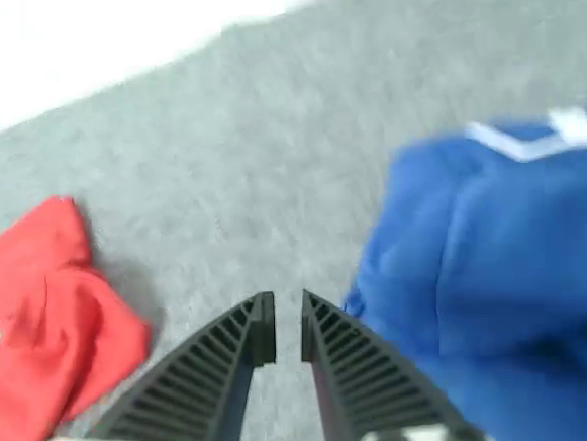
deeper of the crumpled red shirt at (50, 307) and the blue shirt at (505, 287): crumpled red shirt
